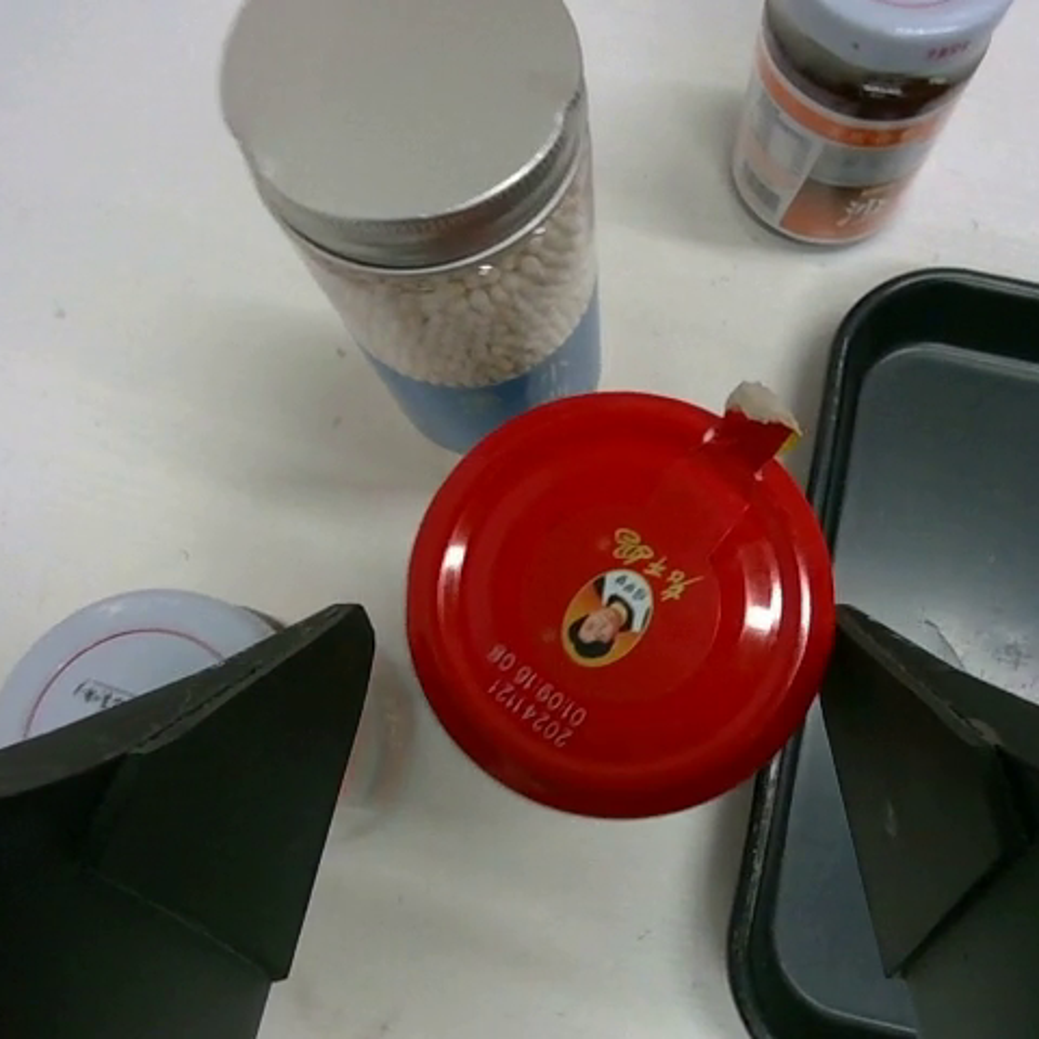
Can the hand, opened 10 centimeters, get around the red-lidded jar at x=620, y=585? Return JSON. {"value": true}
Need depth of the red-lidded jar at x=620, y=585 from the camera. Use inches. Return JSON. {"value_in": 5.0}
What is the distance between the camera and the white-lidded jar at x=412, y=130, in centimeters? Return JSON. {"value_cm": 13.1}
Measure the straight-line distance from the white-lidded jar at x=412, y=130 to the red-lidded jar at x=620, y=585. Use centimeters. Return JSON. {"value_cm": 7.8}
